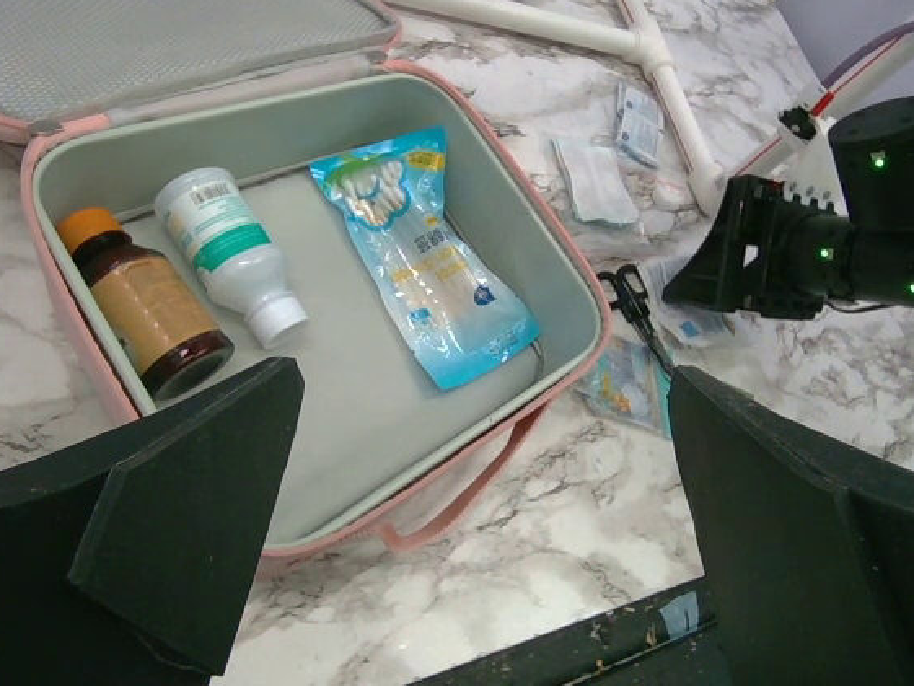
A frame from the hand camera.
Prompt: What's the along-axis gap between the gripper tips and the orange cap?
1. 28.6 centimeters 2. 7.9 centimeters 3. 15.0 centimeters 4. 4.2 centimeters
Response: 3

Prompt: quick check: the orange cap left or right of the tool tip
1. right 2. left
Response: 2

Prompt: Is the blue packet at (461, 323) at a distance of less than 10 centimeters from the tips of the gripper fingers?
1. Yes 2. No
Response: 2

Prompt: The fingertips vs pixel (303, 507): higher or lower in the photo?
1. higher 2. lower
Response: 1

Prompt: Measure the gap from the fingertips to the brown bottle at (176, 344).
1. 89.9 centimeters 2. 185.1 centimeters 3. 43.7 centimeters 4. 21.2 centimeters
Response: 4

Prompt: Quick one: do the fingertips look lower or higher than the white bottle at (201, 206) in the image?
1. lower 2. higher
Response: 1

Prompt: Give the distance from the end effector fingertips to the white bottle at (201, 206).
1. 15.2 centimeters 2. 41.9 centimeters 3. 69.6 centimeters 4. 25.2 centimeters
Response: 4

